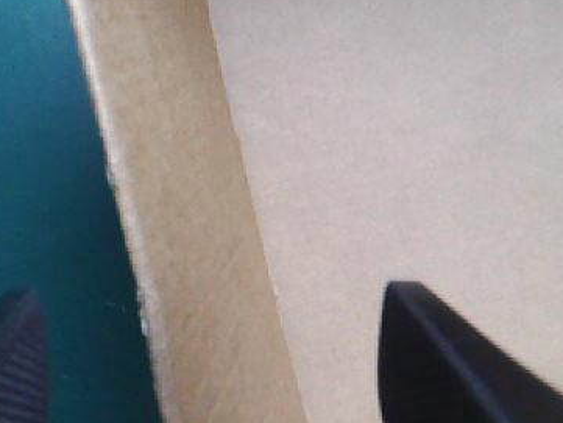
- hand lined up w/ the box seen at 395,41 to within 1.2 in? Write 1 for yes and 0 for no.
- 0
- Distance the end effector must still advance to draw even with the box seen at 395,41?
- 138 mm
